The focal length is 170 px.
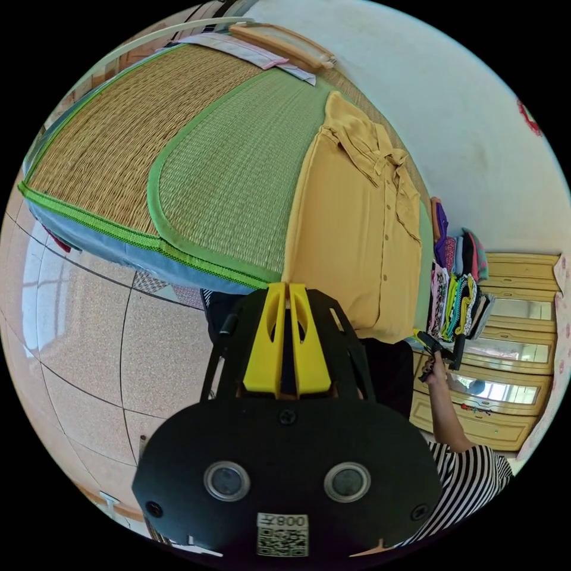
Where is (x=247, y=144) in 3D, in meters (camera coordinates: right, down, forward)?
(-0.077, -0.267, 0.232)

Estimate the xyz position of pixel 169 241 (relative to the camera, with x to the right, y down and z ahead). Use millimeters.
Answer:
(-157, -63, 179)

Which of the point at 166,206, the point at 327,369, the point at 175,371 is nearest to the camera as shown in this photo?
the point at 327,369

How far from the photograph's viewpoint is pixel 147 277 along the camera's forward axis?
658 millimetres

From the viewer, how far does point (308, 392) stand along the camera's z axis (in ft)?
0.197

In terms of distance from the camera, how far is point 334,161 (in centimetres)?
33.2

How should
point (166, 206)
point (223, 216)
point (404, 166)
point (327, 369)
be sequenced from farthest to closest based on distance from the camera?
1. point (404, 166)
2. point (223, 216)
3. point (166, 206)
4. point (327, 369)

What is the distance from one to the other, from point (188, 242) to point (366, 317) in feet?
1.443

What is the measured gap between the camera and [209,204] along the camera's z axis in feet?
0.686

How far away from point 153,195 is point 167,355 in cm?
89.6

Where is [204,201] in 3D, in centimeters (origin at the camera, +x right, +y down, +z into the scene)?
(-12.3, -12.8, 20.4)

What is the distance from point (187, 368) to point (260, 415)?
1.032 meters

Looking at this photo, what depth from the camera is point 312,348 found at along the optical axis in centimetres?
7.6

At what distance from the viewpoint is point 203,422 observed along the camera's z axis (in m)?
0.042

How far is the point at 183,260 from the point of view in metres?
0.200

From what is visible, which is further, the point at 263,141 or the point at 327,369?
the point at 263,141

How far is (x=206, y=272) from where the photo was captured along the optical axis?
8.66 inches

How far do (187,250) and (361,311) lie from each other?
0.408m

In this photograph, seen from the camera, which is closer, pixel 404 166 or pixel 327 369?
pixel 327 369

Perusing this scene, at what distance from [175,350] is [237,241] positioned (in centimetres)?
85.8

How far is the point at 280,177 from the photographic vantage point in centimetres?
27.3

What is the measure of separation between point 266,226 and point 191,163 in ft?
0.528
